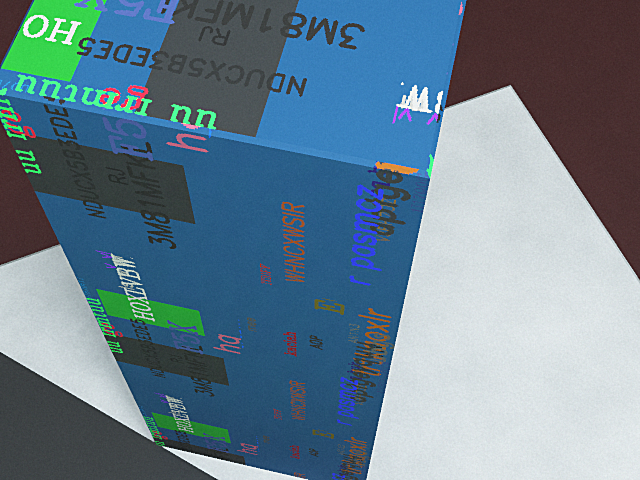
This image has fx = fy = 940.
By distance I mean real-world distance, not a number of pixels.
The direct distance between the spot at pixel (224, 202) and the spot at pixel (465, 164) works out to 23.4 cm.
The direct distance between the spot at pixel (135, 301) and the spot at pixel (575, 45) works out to 132.3 cm.
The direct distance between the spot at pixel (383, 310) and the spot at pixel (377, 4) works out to 6.2 cm.
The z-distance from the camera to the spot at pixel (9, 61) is 15.6 cm.
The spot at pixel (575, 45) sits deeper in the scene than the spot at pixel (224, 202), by 126.2 cm.
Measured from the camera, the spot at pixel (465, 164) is 38.8 cm away.
